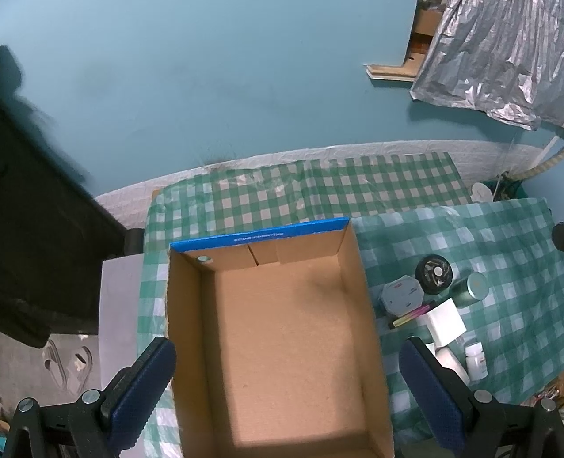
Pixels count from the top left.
Going straight from the surface at (430, 435) to the surface at (81, 153) covers 113.1 centimeters.
Looking at the surface at (407, 279) and the surface at (409, 227), the one further back is the surface at (409, 227).
Along the camera's viewing axis, the surface at (477, 363) is 28.7 centimeters out.
The real-world distance between the surface at (154, 246) and the surface at (407, 279) is approximately 76.7 centimeters.
